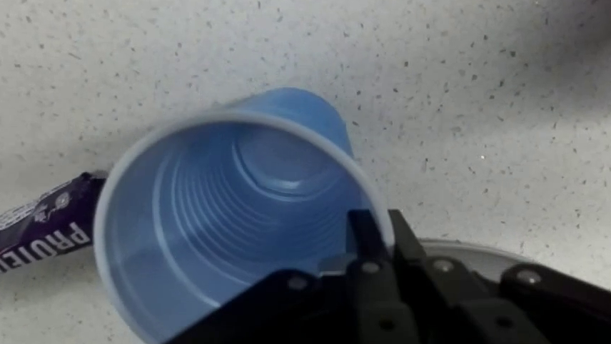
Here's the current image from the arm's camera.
the point at (14, 297) depth estimate (mm):
314
more distant: the point at (527, 241) or the cup at (206, 216):
point at (527, 241)
the point at (311, 106) farther than the point at (213, 307) by (mm):
56
the point at (214, 200) ↔ the point at (527, 241) distance (mm):
177
3D dist the cup at (206, 216) to the point at (311, 106) (mm):
74
